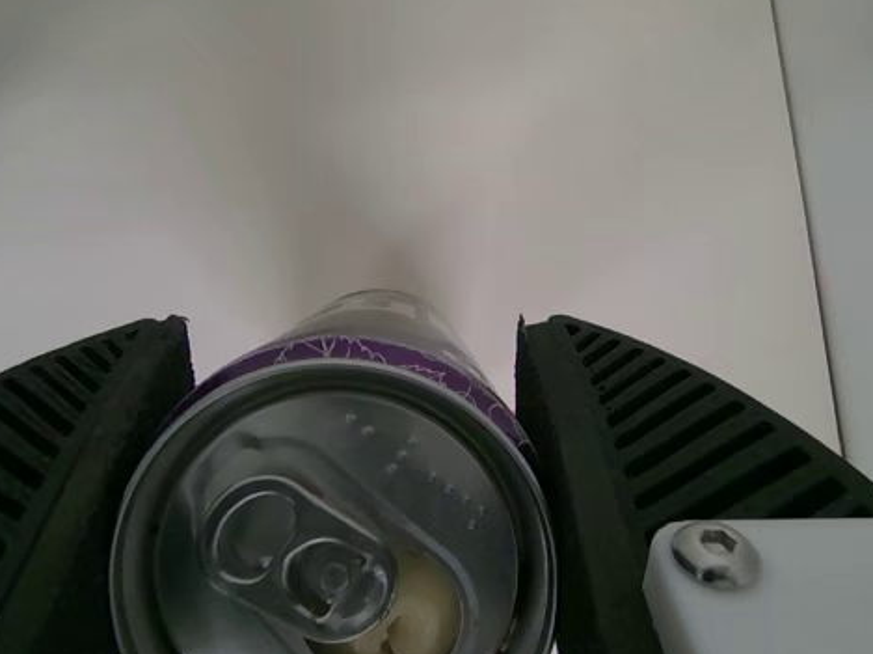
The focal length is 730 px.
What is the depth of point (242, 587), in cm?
8.3
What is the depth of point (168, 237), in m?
0.253
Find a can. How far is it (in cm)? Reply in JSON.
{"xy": [334, 550], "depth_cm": 8.4}
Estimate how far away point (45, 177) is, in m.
0.253
